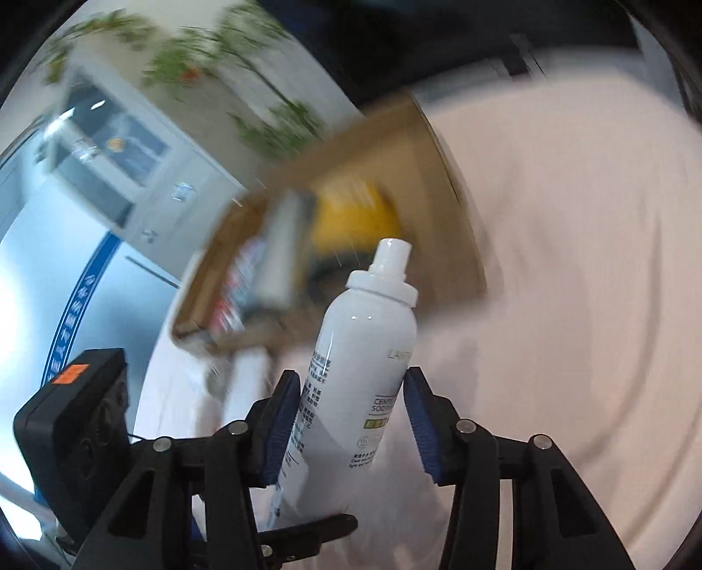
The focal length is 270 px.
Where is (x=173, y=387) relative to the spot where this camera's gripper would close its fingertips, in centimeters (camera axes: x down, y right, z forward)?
(12.0, -33.0, 28.4)

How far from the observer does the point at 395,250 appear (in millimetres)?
108

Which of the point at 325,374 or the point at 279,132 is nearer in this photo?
the point at 325,374

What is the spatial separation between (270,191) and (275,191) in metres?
0.01

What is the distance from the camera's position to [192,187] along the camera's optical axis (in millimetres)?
847

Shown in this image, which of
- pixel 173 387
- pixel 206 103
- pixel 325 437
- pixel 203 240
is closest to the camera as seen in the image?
pixel 325 437

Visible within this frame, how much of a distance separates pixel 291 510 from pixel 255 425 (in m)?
0.07

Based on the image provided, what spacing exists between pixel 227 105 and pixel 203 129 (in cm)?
24.0

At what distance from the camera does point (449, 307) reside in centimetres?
19.4

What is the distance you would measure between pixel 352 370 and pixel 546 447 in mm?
74

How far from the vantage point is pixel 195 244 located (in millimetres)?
1097

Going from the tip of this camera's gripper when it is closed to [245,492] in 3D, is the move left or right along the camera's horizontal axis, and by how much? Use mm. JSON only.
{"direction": "left", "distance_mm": 26}

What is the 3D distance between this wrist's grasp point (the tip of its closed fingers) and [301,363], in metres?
0.15

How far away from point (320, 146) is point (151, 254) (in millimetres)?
1253

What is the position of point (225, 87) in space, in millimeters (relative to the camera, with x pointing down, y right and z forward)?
(-951, -555, 825)

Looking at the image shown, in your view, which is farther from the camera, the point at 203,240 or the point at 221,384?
the point at 203,240

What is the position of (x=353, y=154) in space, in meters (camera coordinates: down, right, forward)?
(-0.268, 0.004, 0.441)

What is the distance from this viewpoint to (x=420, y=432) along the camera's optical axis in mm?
85

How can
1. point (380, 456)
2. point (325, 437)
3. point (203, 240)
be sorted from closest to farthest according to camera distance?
1. point (325, 437)
2. point (380, 456)
3. point (203, 240)

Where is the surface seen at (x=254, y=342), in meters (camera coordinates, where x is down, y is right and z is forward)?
(0.044, -0.109, 0.292)

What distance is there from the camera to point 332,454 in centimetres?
10.1

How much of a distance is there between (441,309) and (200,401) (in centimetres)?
32.8

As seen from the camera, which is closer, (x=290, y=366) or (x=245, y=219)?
(x=290, y=366)

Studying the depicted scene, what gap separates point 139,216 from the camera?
0.94 meters

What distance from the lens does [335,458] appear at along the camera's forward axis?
0.10m

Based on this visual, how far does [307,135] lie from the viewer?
102.5 centimetres

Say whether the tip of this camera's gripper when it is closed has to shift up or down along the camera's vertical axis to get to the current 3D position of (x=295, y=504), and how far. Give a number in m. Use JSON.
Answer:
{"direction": "down", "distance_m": 0.060}
